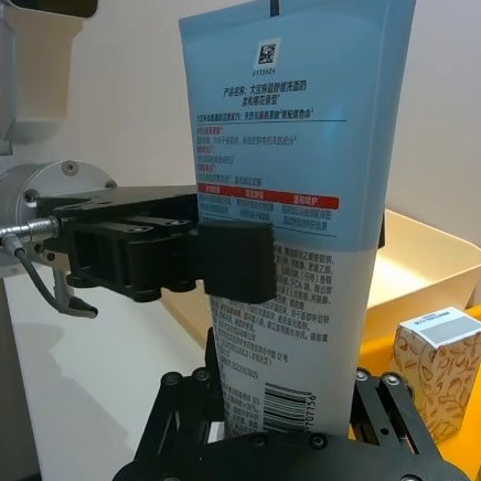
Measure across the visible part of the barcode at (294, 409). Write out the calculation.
Real size: about 1.5 cm
Edges: (264, 406), (313, 411)
Apparent size = sqrt((313 - 264)^2 + (411 - 406)^2) = 49 px
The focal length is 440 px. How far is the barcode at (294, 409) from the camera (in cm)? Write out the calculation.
Distance from the camera = focal length * real size / apparent size = 440 * 1.5 / 49 = 13.5 cm
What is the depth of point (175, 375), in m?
0.151
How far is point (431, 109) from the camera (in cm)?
55.2
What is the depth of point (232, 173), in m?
0.117
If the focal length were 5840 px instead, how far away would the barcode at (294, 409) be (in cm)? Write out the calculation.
Distance from the camera = focal length * real size / apparent size = 5840 * 1.5 / 49 = 178.8 cm
